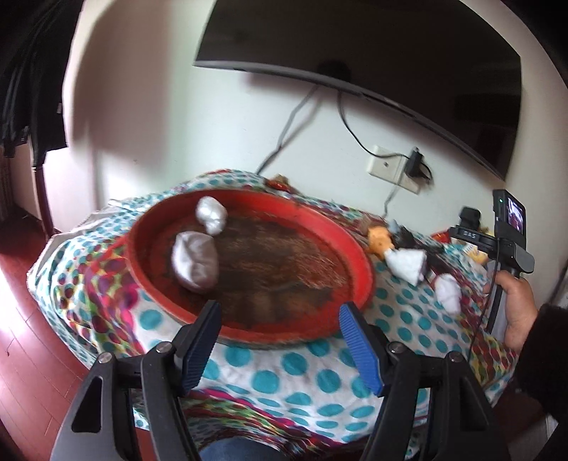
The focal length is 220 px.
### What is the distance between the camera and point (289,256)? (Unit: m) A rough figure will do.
0.33

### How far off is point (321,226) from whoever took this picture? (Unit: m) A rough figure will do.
0.40

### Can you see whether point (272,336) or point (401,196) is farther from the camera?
point (401,196)

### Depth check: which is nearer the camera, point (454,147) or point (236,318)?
point (236,318)

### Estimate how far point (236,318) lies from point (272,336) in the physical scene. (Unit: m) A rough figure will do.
0.06

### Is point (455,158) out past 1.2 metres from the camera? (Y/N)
N

